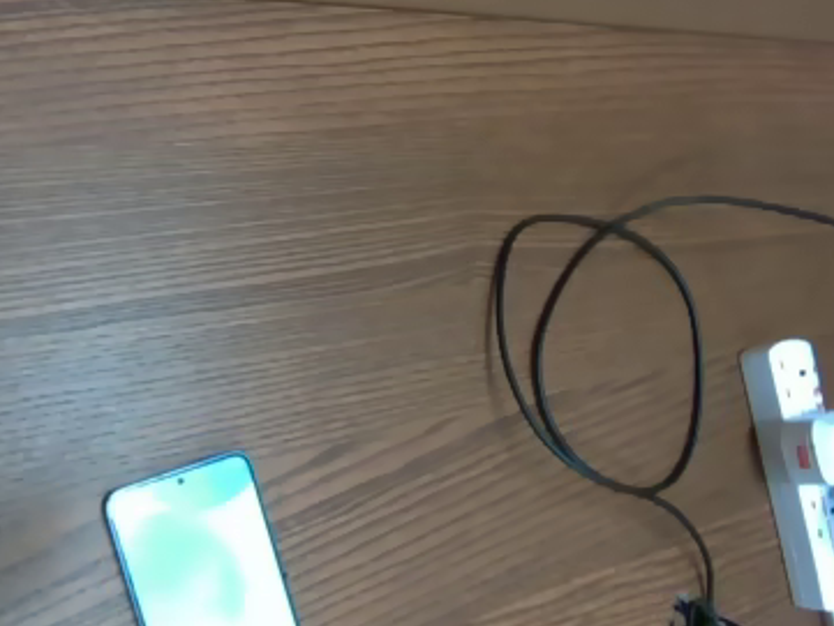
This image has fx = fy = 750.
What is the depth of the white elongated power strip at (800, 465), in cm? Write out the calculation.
Real size ≈ 20.7 cm
Edges: (774, 345), (833, 611)
Apparent size = √((833 − 774)² + (611 − 345)²) = 272 px
Depth = focal length × real size / apparent size = 750 × 20.7 / 272 = 57.1 cm
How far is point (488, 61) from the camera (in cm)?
50.0
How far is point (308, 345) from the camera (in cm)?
41.7
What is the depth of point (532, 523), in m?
0.47
